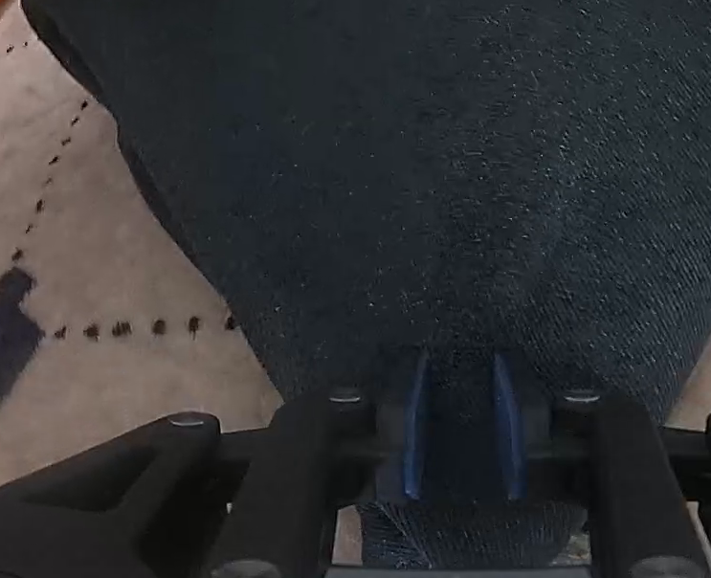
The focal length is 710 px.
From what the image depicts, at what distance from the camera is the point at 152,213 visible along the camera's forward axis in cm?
26.2

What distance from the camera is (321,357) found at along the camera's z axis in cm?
15.2

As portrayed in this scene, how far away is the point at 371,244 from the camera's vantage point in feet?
0.516

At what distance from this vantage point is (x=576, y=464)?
0.299ft

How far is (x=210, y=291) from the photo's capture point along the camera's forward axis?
0.229 meters

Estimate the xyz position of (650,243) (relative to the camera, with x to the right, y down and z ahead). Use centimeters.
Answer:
(6.2, -0.9, 14.1)

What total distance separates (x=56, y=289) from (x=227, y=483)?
0.193 metres

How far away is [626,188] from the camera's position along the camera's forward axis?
14.4cm

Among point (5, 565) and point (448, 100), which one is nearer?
point (5, 565)

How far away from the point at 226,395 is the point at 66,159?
0.165 m

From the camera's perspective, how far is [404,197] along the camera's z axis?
15.9 centimetres

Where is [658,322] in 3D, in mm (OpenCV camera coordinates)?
(62, 8, 138)

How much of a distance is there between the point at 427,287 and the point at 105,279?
0.146 m

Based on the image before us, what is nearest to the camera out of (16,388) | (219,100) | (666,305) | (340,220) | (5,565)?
(5,565)

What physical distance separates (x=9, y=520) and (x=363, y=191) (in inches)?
4.50

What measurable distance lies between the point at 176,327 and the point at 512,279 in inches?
4.82

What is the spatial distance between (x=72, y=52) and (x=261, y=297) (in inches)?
5.66

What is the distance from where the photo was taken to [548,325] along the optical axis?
0.457 ft

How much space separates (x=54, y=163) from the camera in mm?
307

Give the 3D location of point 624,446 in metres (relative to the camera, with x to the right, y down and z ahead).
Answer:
(0.033, 0.020, 0.083)

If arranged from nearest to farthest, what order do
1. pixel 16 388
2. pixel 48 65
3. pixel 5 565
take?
pixel 5 565 < pixel 16 388 < pixel 48 65

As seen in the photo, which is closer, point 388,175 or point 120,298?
point 388,175
